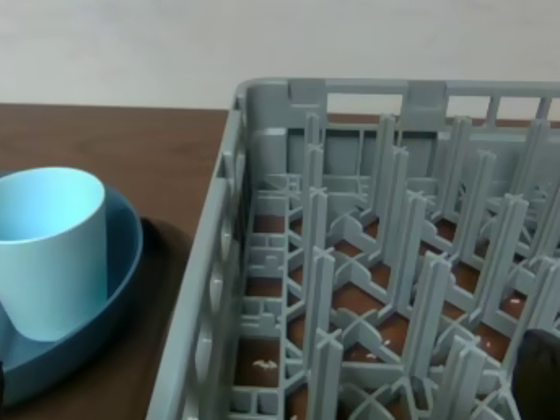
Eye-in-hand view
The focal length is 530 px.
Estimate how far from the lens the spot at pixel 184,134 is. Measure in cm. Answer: About 55.5 centimeters.
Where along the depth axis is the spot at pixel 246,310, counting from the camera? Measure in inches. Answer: The spot at pixel 246,310 sits about 12.7 inches away.
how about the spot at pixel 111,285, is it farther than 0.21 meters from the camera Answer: Yep
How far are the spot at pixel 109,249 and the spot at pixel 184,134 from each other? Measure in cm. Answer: Somewhere around 24.6 centimeters.
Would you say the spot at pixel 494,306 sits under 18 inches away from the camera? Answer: Yep
